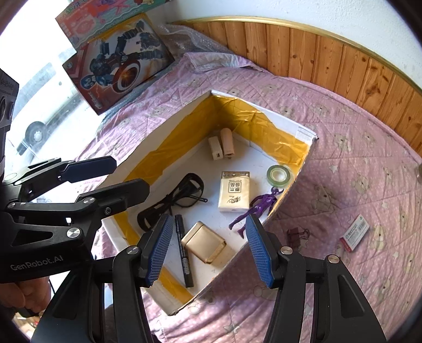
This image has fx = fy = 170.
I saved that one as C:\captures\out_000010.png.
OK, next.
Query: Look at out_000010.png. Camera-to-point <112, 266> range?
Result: about 2.5 inches
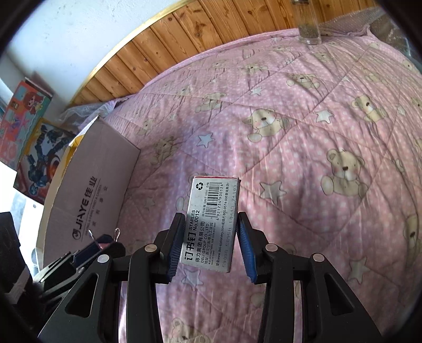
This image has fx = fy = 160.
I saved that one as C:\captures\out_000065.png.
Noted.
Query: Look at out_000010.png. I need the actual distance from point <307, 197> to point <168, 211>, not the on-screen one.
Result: about 10.7 inches
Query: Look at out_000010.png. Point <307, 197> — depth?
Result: about 11.3 inches
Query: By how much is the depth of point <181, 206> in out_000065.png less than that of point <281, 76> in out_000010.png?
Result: 13.0 inches
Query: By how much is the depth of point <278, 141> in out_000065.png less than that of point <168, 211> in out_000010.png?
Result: 5.3 inches
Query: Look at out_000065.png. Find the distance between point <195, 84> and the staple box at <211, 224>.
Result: about 14.2 inches
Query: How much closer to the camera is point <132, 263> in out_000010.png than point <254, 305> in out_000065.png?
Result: 1.7 inches
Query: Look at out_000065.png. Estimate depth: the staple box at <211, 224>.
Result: about 4.3 inches
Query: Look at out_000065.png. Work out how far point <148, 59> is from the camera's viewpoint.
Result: about 18.2 inches
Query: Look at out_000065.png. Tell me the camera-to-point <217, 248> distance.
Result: about 4.0 inches
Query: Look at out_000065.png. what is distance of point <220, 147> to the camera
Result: about 8.6 inches
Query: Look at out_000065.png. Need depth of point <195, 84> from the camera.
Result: about 14.1 inches
